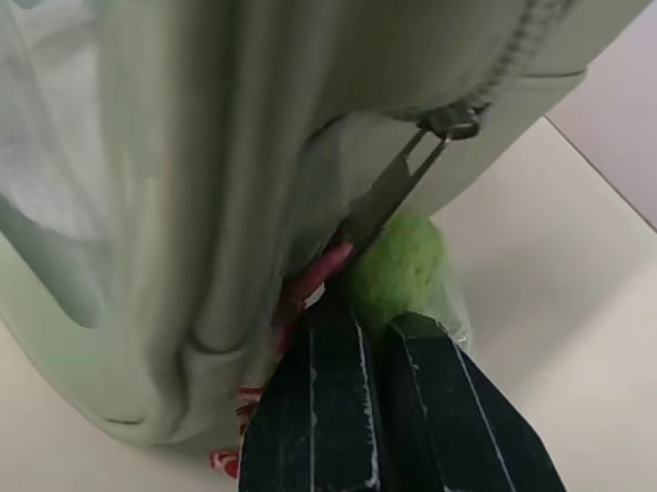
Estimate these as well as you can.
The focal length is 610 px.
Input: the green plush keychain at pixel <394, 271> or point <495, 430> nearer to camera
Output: point <495, 430>
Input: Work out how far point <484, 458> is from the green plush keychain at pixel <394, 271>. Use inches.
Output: 1.3
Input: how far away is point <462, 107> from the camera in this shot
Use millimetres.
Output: 68
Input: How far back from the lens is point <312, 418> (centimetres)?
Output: 6.5
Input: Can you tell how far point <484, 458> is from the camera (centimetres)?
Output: 6.2
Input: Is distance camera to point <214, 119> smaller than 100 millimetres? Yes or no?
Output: yes
